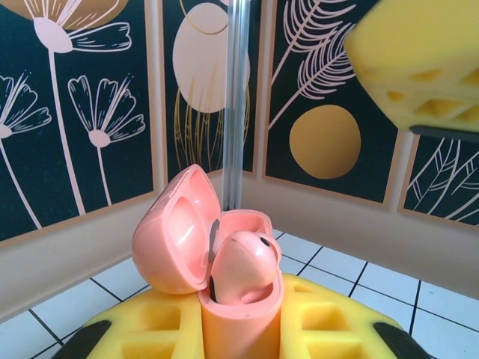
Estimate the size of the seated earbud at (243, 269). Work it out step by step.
Actual span ≈ 1.7 cm
Edges: (238, 304), (250, 232)
Apparent span = √((250 − 238)² + (304 − 232)²) = 73 px
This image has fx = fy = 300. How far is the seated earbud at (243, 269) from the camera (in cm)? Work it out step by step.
Depth = focal length × actual span / apparent span = 300 × 1.7 / 73 = 7.0 cm
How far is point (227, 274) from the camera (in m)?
0.07
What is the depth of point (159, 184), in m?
0.68
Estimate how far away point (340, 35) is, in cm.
63.1
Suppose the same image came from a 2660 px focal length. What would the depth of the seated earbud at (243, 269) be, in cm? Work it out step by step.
Depth = focal length × actual span / apparent span = 2660 × 1.7 / 73 = 61.9 cm
